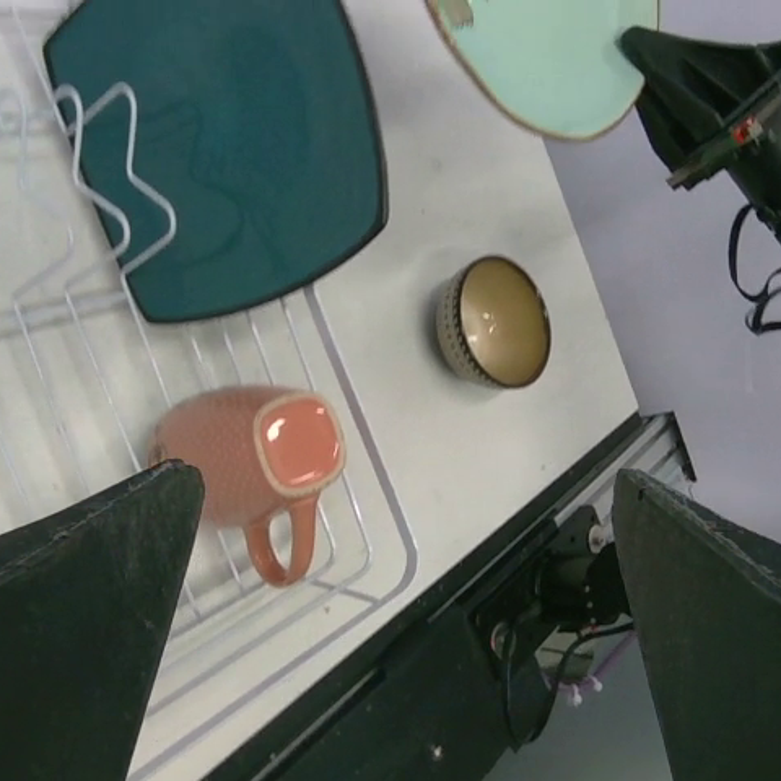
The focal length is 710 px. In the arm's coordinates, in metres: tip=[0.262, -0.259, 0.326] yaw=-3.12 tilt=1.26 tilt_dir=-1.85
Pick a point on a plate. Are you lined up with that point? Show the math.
Plate: at (222, 155)
Going straight down, the gripper lands at: (19, 537)
Error right in the image ≈ 0.038 m
Error up in the image ≈ 0.190 m
Image right, in the arm's axes = (cos(yaw), sin(yaw)) = (cos(-3.12), sin(-3.12)) = (-1.000, -0.022)
Image up, in the arm's axes = (-sin(yaw), cos(yaw)) = (0.022, -1.000)
Move = error right · image right + error up · image up = 0.038 · (-1.000, -0.022) + 0.190 · (0.022, -1.000) = (-0.034, -0.191) m
Goal = tip + move = (0.262, -0.259) + (-0.034, -0.191) = (0.228, -0.450) m
Distance to move = √((-0.034)² + (-0.191)²) = 0.194 m
Lined up (within 0.02 m)? 0.194 ≥ 0.02, so no
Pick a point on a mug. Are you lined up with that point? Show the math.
Mug: at (254, 458)
Going straight down, the gripper lands at: (19, 537)
Error right in the image ≈ 0.064 m
Error up in the image ≈ 0.036 m
Image right, in the arm's axes = (cos(yaw), sin(yaw)) = (cos(-3.12), sin(-3.12)) = (-1.000, -0.022)
Image up, in the arm's axes = (-sin(yaw), cos(yaw)) = (0.022, -1.000)
Move = error right · image right + error up · image up = 0.064 · (-1.000, -0.022) + 0.036 · (0.022, -1.000) = (-0.063, -0.037) m
Goal = tip + move = (0.262, -0.259) + (-0.063, -0.037) = (0.199, -0.296) m
Distance to move = √((-0.063)² + (-0.037)²) = 0.073 m
Lined up (within 0.02 m)? 0.073 ≥ 0.02, so no
